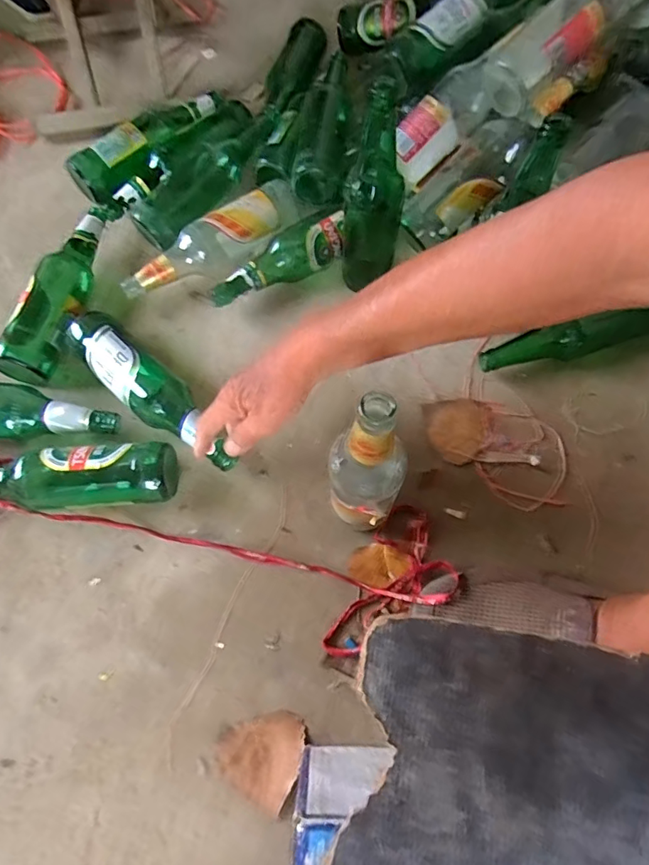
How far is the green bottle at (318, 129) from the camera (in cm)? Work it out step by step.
Edges: (336, 51), (316, 208)
Actual span ≈ 22.2 cm
Span in the image = √((336 − 316)² + (208 − 51)²) = 158 px
Focal length ≈ 490 px
Depth = focal length × actual span / span in the image = 490 × 22.2 / 158 = 68.8 cm
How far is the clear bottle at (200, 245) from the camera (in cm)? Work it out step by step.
Edges: (129, 297), (284, 182)
Actual span ≈ 26.3 cm
Span in the image = √((284 − 129)² + (297 − 182)²) = 193 px
Depth = focal length × actual span / span in the image = 490 × 26.3 / 193 = 66.8 cm
